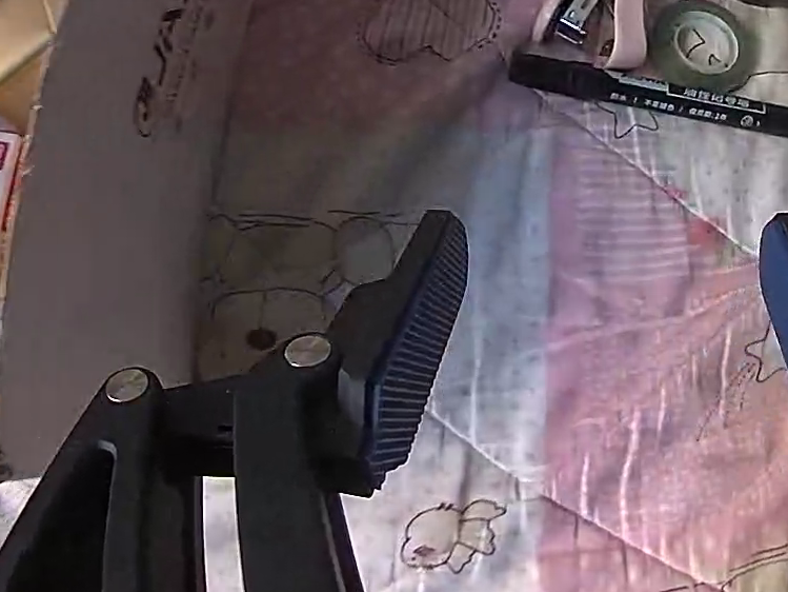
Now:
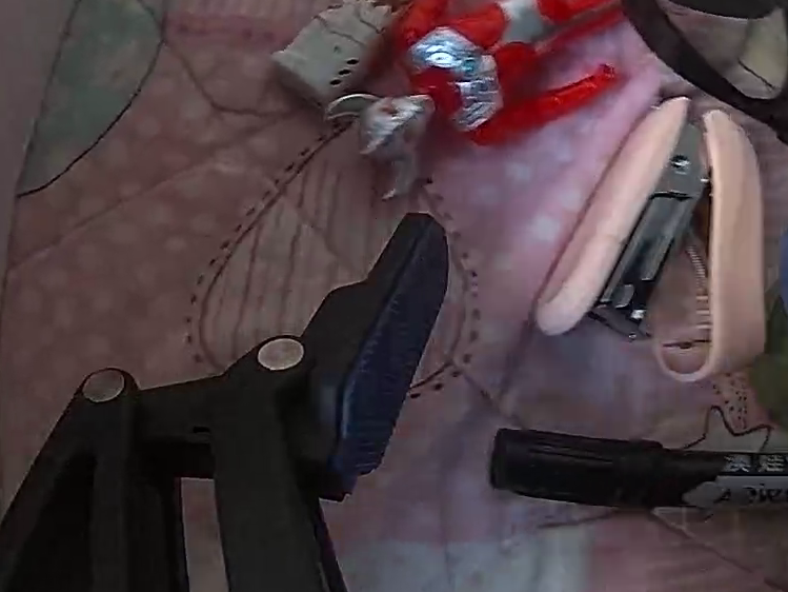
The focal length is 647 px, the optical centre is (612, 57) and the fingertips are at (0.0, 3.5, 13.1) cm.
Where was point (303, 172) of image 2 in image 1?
out of view
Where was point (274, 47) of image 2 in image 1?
out of view
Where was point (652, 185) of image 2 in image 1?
out of view
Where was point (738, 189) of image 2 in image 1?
out of view
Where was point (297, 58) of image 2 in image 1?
out of view
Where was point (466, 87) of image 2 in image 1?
out of view
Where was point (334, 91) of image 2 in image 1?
out of view
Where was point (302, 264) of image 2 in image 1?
[416, 7]
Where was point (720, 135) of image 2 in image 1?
out of view
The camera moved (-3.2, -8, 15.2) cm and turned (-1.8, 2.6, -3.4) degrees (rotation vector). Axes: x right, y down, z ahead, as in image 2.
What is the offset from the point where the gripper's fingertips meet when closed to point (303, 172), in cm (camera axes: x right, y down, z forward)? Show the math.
In image 1: out of view, so can't triangulate
Depth by eye ≈ 12.8 cm
Right of the camera ≈ -6.7 cm
Down from the camera ≈ 2.5 cm
Offset = (right, down, depth) - fingertips = (-6.7, 2.5, 12.8) - (0.0, 3.5, 13.1) = (-6.7, -1.0, -0.3) cm
Would closing now pinch that exact spot? no
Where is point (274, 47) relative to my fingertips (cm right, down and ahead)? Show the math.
In image 1: out of view, so can't triangulate
Depth by eye ≈ 13.8 cm
Right of the camera ≈ -8.0 cm
Down from the camera ≈ -0.2 cm
Offset = (right, down, depth) - fingertips = (-8.0, -0.2, 13.8) - (0.0, 3.5, 13.1) = (-8.0, -3.7, 0.7) cm
Would closing now pinch that exact spot? no
